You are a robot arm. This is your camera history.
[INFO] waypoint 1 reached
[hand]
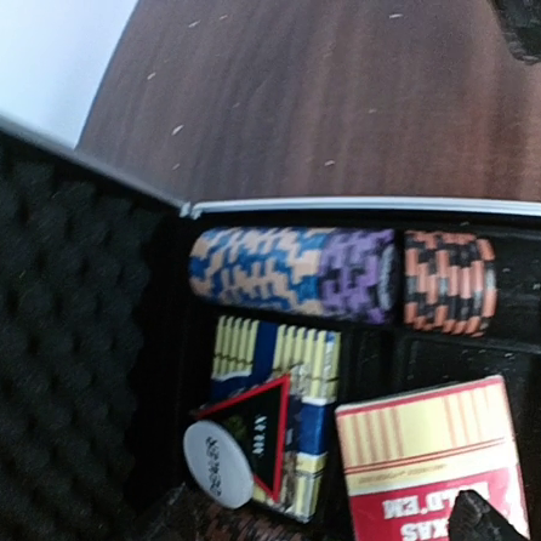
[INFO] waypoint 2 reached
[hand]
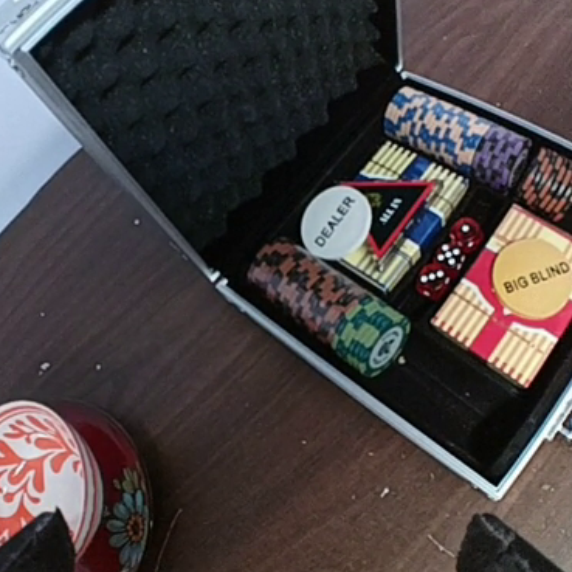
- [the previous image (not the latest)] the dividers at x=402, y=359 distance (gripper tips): 9 cm
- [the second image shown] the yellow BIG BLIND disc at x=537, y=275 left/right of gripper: Right
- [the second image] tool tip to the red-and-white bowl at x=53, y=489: 27 cm
